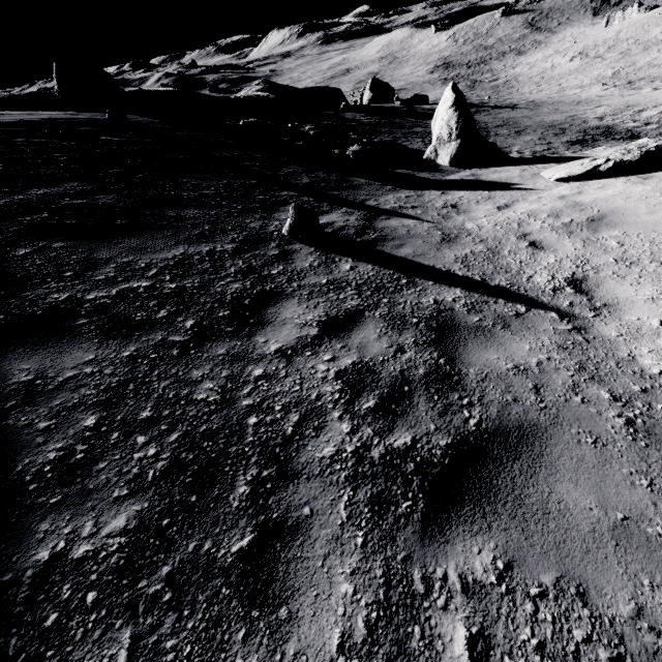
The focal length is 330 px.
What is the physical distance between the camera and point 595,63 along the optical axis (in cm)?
5253

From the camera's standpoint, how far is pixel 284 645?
1552 mm

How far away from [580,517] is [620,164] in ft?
30.6

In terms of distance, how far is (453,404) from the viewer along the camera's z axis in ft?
9.14

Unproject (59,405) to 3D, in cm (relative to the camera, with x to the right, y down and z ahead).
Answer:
(-205, 57, 250)

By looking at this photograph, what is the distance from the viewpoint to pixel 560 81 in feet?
165

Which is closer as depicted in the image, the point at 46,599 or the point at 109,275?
the point at 46,599

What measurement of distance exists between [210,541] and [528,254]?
5675mm

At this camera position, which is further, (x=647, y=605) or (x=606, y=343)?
(x=606, y=343)

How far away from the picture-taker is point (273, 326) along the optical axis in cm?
361

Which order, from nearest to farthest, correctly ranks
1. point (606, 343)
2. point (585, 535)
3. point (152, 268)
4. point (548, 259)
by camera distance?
1. point (585, 535)
2. point (606, 343)
3. point (152, 268)
4. point (548, 259)

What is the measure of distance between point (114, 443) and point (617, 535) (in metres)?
3.27

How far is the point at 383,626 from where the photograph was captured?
63.6 inches

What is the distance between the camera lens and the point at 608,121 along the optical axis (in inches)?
917

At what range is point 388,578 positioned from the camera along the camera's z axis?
1775 mm

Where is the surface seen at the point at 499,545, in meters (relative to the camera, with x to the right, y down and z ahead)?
(0.97, 1.24, 1.92)

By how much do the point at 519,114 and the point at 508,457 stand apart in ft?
117

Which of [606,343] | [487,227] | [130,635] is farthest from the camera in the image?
[487,227]

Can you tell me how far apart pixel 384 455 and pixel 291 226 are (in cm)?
427

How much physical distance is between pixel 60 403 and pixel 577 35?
11368cm

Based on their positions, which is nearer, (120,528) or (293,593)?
(293,593)

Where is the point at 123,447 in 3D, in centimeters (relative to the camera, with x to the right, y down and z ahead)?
(-144, 81, 229)

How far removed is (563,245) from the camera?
533 centimetres
